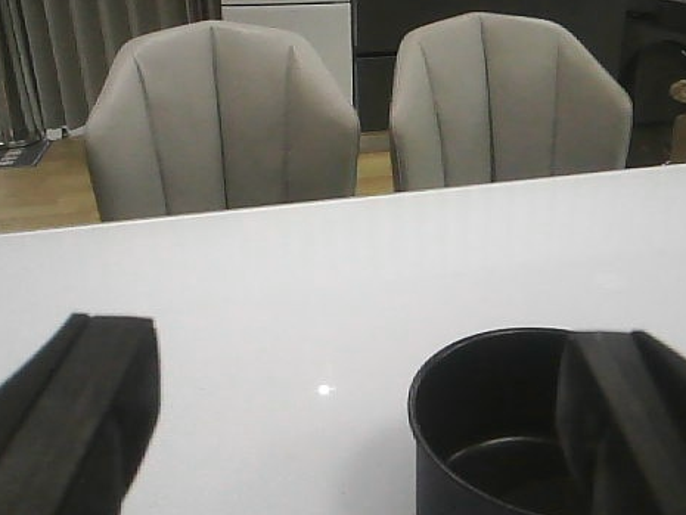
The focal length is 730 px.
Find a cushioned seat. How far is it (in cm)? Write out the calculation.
Position in the image: (219, 115)
Edges: (86, 129), (345, 101)
Apparent size = sqrt((345 - 86)^2 + (129 - 101)^2) = 261 px
Physical size: about 41.7 cm
Depth = focal length * physical size / apparent size = 730 * 41.7 / 261 = 116.6 cm
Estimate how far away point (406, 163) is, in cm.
124.4
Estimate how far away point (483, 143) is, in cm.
137.6
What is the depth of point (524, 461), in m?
0.486
